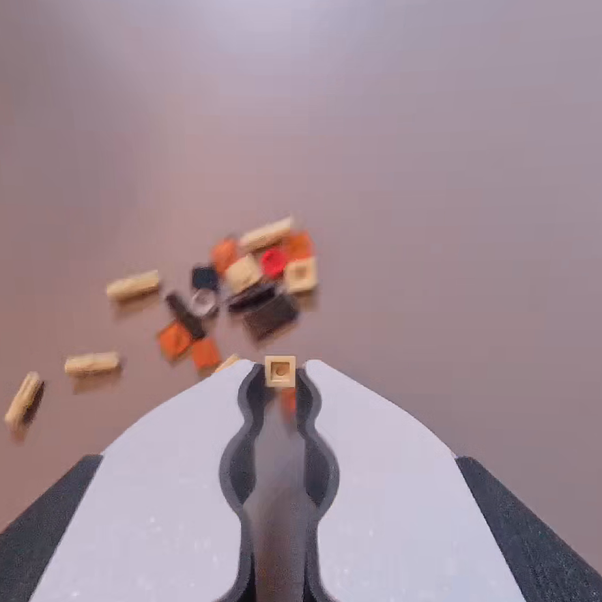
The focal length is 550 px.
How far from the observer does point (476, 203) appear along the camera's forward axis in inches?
6.94

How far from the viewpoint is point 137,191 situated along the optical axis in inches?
7.06

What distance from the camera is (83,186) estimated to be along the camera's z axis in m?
0.180

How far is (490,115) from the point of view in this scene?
18.0 centimetres

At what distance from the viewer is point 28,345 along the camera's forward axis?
0.564ft

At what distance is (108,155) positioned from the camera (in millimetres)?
181

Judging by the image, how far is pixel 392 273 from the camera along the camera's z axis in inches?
6.83

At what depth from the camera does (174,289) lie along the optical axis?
0.571 ft
